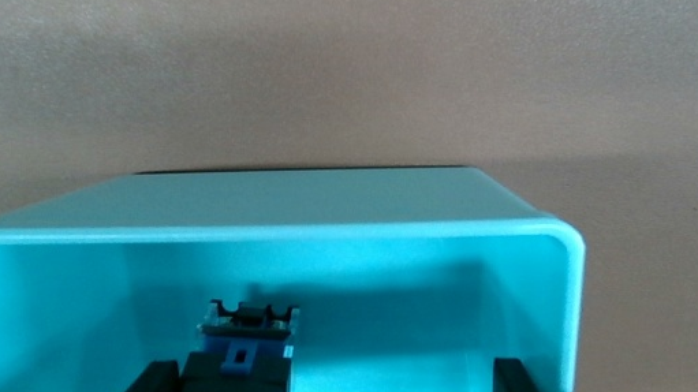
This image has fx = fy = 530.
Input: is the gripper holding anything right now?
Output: it doesn't look like it's gripping anything, as there's nothing visible between the black fingers at the bottom edge.
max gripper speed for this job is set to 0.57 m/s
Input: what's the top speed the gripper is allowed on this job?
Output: 0.57 m/s
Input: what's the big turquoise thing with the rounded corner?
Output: it's an open plastic bin or box.
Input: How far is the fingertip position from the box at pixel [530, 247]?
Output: 7.2 centimetres
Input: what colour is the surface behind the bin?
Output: it's a brownish grey colour.
